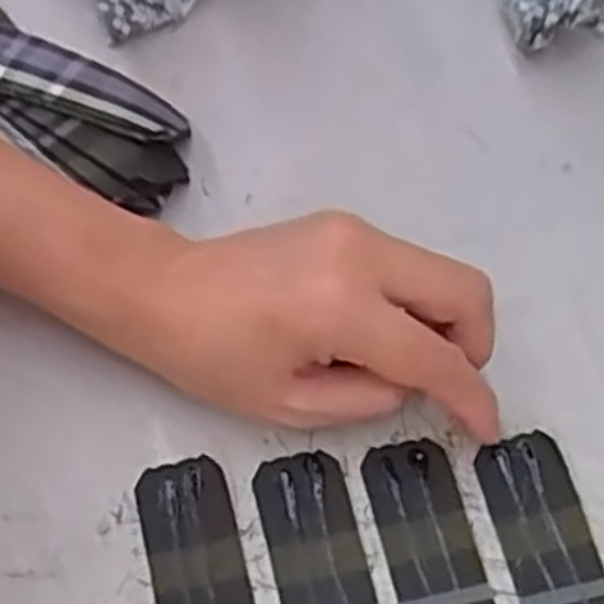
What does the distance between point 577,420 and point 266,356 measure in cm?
11.8

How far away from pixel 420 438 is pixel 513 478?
0.118 feet

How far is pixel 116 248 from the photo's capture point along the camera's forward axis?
33.6 cm

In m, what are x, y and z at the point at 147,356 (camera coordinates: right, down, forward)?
(-0.053, 0.019, 0.333)

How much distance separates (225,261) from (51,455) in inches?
3.52

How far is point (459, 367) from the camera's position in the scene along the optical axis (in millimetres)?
315

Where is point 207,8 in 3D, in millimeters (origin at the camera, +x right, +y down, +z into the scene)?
(-43, -133, 473)

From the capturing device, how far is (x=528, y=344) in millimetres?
363

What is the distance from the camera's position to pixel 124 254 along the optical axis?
334 millimetres

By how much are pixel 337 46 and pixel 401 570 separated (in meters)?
0.263

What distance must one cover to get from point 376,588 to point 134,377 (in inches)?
4.56

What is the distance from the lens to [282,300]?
1.003 ft

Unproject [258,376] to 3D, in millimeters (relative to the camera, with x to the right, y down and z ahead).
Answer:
(-14, 25, 315)

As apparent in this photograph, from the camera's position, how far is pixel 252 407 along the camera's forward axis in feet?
1.061

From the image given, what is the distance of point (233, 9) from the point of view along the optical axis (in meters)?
0.477

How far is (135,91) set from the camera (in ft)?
1.352

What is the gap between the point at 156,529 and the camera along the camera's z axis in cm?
31.9

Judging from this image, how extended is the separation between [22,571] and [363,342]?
0.439 ft
